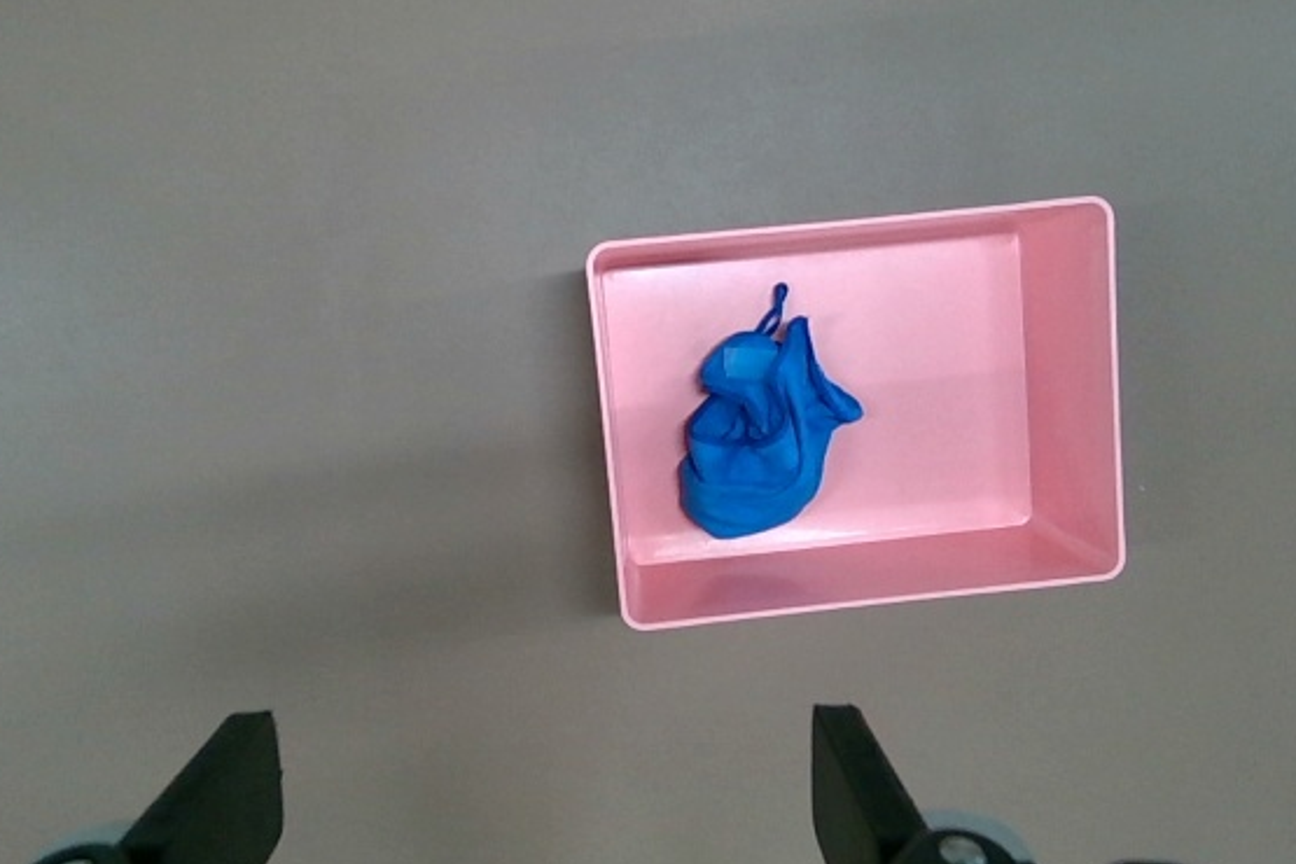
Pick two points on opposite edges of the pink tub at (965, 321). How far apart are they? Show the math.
Physical size ≈ 33.3 cm
Edges: (605, 437), (1117, 390)
Size in pixels = √((1117 - 605)² + (437 - 390)²) = 514 px
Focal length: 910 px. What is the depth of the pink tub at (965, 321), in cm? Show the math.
Distance from the camera = focal length · physical size / size in pixels = 910 · 33.3 / 514 = 59.0 cm
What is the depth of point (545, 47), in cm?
61.2
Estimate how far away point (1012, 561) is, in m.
0.61
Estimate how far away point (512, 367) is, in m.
0.64
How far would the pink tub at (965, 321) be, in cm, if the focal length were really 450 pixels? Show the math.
Distance from the camera = focal length · physical size / size in pixels = 450 · 33.3 / 514 = 29.2 cm
